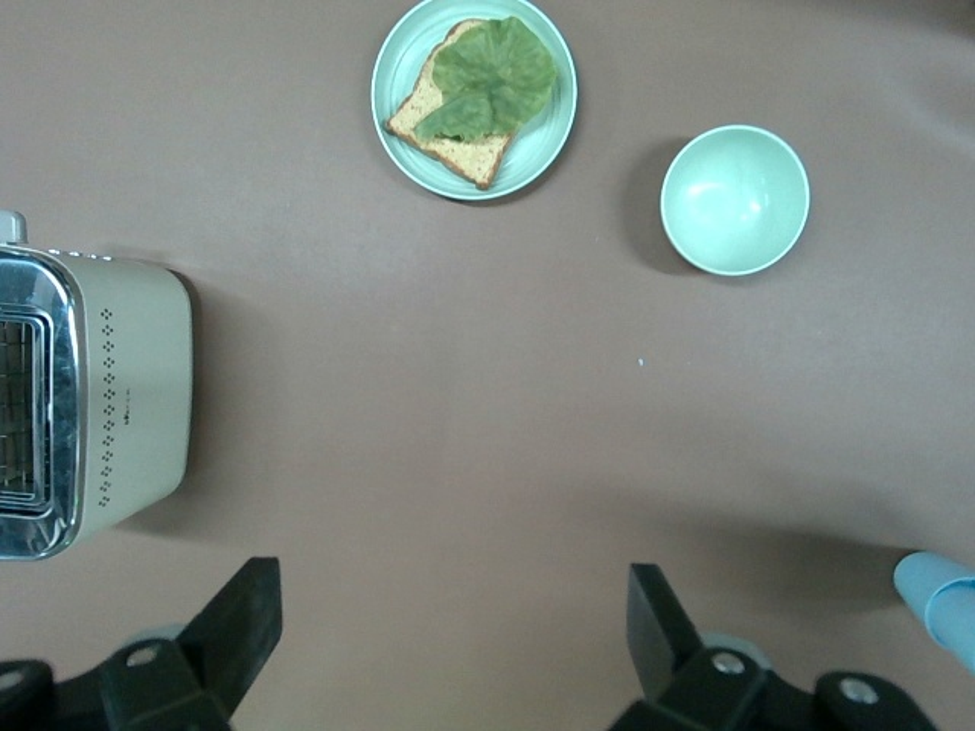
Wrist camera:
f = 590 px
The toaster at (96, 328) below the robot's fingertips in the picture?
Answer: No.
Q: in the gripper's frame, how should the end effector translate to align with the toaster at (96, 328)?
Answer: Left: 30.3 centimetres, up: 7.0 centimetres.
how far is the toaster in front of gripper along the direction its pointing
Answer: 30.5 centimetres.
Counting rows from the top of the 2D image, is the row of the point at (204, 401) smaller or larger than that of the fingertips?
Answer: Smaller.
